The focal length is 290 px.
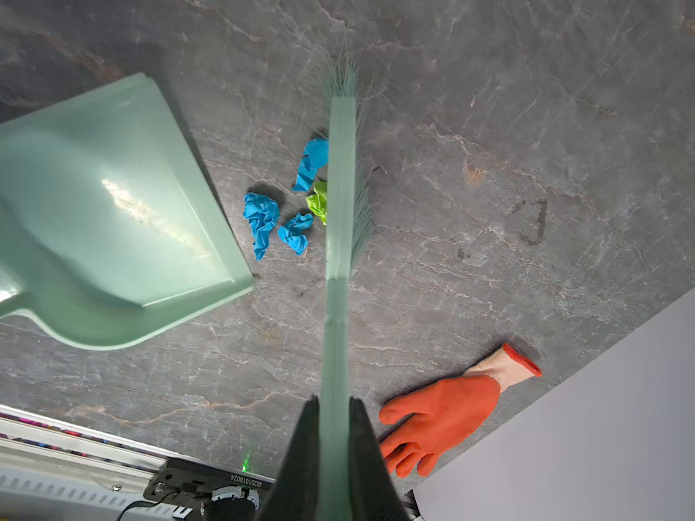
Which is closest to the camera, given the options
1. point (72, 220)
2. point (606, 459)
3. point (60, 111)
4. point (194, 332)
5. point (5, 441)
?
point (60, 111)

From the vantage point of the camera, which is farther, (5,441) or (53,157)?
(5,441)

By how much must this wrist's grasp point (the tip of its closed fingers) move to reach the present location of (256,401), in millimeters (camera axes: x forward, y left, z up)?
(209, 90, -90)

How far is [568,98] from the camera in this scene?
0.21 m

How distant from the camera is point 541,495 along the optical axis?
0.40 m

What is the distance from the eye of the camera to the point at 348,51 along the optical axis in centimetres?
17.1

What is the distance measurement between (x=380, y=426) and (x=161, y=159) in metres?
0.35

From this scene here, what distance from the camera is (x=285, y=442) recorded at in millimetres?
347

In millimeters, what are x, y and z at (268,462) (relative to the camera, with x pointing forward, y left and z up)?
(361, 98, -232)

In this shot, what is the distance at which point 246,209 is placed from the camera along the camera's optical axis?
19.8 cm

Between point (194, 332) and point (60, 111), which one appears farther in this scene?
point (194, 332)

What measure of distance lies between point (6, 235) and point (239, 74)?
17.0 cm

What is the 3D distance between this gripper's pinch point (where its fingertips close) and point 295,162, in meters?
0.15

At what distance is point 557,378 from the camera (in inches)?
15.34

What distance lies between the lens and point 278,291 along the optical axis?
243mm

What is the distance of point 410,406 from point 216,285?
0.789 feet

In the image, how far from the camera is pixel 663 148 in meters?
0.25

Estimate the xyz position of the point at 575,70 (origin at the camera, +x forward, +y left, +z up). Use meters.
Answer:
(0.204, -0.153, 0.121)

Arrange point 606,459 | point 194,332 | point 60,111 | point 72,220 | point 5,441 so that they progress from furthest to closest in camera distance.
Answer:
point 606,459 > point 5,441 > point 194,332 > point 72,220 > point 60,111

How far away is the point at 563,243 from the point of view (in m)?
0.28

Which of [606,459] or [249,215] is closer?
[249,215]

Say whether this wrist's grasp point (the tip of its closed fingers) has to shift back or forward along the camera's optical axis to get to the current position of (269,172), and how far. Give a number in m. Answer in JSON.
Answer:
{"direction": "forward", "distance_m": 0.100}

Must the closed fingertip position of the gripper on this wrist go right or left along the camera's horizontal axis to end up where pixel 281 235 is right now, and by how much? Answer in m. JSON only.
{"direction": "left", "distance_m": 0.042}

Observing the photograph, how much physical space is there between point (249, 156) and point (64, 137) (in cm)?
10.6

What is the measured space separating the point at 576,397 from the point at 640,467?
0.269ft

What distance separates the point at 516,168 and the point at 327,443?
23.3 cm

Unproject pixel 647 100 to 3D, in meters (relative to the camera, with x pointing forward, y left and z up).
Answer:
(0.225, -0.220, 0.111)
